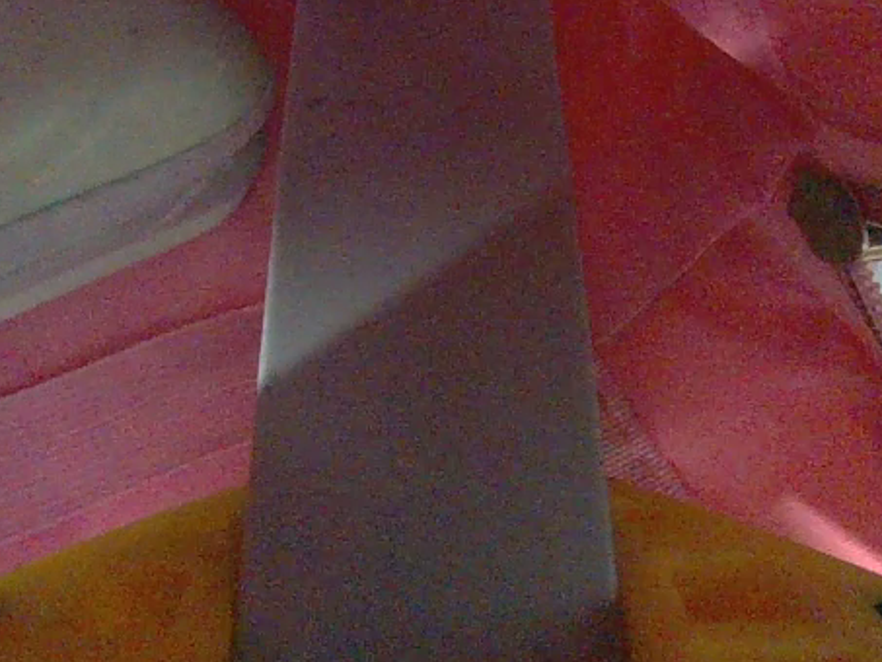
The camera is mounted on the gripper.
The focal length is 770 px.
Give the up/down error between the gripper's forward axis and the flat grey slab located at x=425, y=248, measured in the wrist camera view.
(1) down: 0.032 m (2) up: 0.032 m

2

